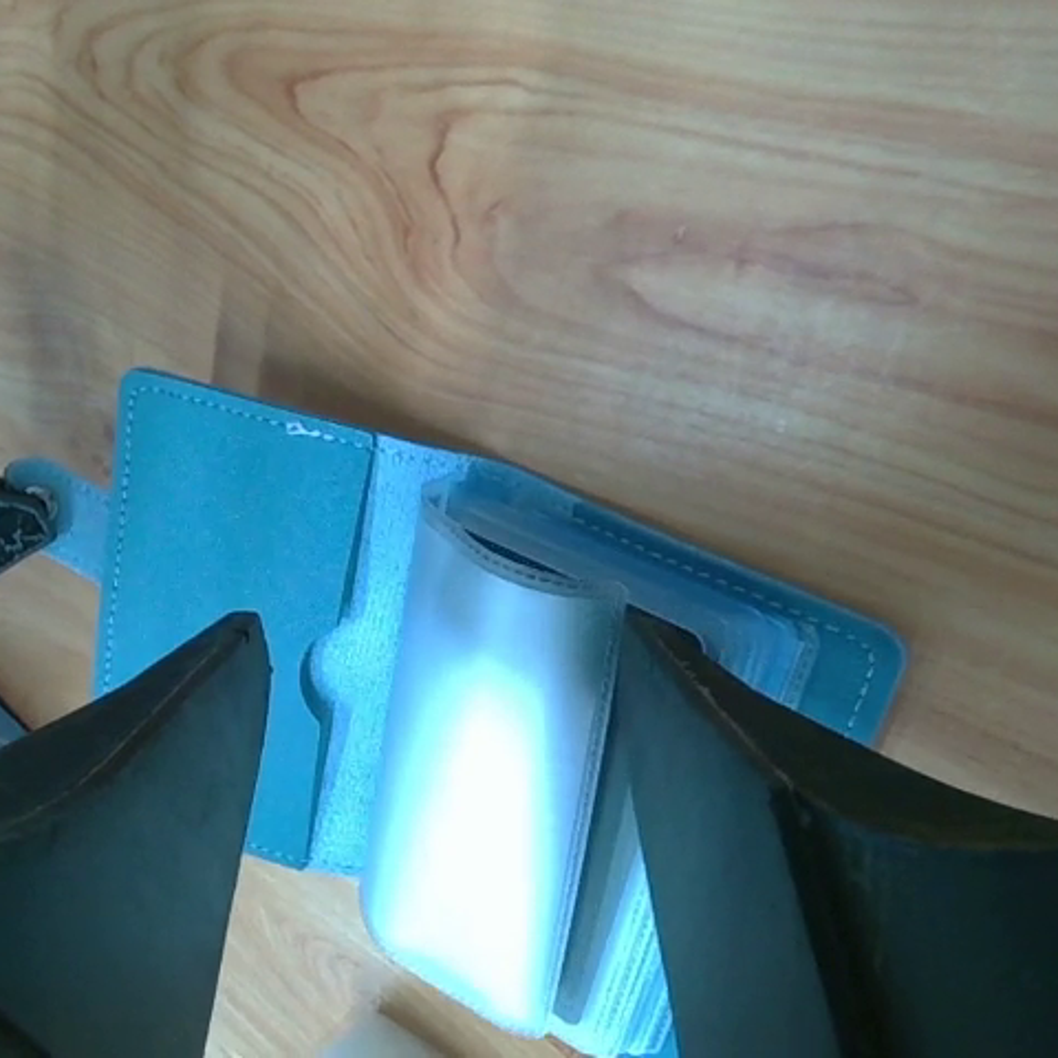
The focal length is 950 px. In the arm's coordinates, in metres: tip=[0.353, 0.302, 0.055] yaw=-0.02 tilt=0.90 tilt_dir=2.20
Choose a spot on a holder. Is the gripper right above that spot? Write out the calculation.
Holder: at (228, 530)
Where the gripper would land: (459, 618)
Gap right in the image ≈ -0.060 m
Gap up in the image ≈ 0.008 m
Image right, in the arm's axes = (cos(yaw), sin(yaw)) = (cos(-0.02), sin(-0.02)) = (1.000, -0.020)
Image up, in the arm's axes = (-sin(yaw), cos(yaw)) = (0.020, 1.000)
Move = gap right × image right + gap up × image up = -0.060 × (1.000, -0.020) + 0.008 × (0.020, 1.000) = (-0.060, 0.009) m
New position = tip + move = (0.353, 0.302) + (-0.060, 0.009) = (0.293, 0.311) m
Length of the move = √((-0.060)² + 0.009²) = 0.061 m
Lined up (within 0.02 m)? 0.061 ≥ 0.02, so no
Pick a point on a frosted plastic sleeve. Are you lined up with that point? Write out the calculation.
Frosted plastic sleeve: at (492, 772)
Where the gripper would land: (459, 618)
Gap right in the image ≈ 0.006 m
Gap up in the image ≈ -0.027 m
Image right, in the arm's axes = (cos(yaw), sin(yaw)) = (cos(-0.02), sin(-0.02)) = (1.000, -0.020)
Image up, in the arm's axes = (-sin(yaw), cos(yaw)) = (0.020, 1.000)
Move = gap right × image right + gap up × image up = 0.006 × (1.000, -0.020) + (-0.027) × (0.020, 1.000) = (0.005, -0.027) m
New position = tip + move = (0.353, 0.302) + (0.005, -0.027) = (0.358, 0.275) m
Length of the move = √(0.005² + (-0.027)²) = 0.027 m
Lined up (within 0.02 m)? 0.027 ≥ 0.02, so no
